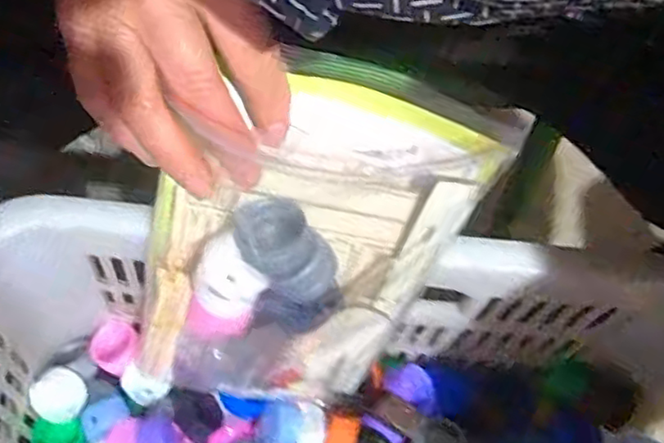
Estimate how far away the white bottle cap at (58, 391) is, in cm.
41.4
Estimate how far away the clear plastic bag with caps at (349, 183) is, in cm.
31.5
